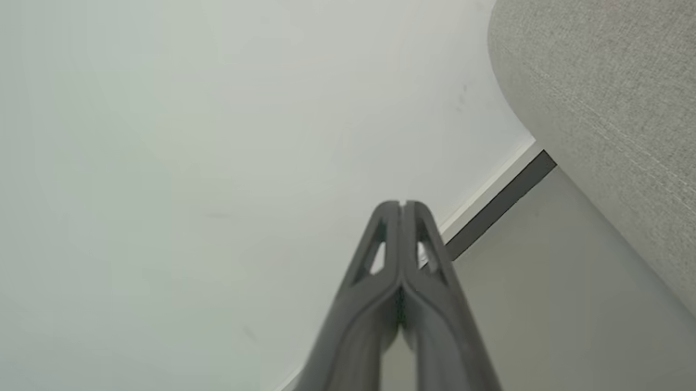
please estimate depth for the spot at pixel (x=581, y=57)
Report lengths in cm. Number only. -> 26.5
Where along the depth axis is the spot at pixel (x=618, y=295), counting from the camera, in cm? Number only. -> 51.4
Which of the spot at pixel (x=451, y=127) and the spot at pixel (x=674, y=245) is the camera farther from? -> spot at pixel (x=451, y=127)
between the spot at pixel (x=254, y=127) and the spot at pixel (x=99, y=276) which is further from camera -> spot at pixel (x=99, y=276)
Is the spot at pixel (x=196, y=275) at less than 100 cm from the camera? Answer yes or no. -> yes
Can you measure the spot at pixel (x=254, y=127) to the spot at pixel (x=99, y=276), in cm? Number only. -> 36.7
